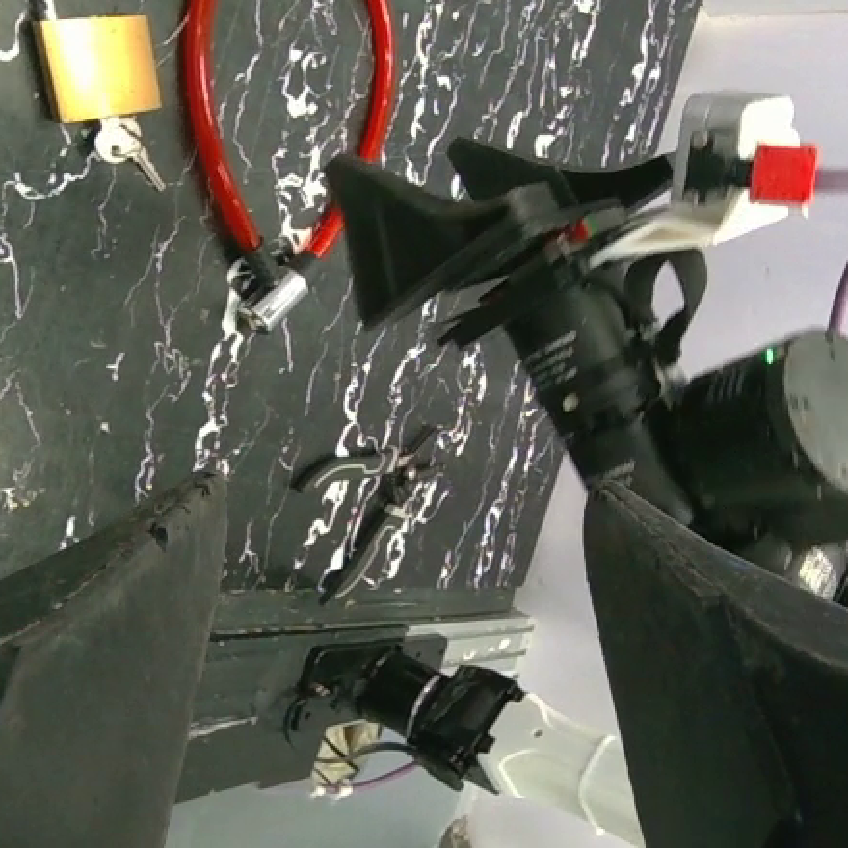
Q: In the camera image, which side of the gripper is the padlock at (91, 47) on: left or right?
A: Left
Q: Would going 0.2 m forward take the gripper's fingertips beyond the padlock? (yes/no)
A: No
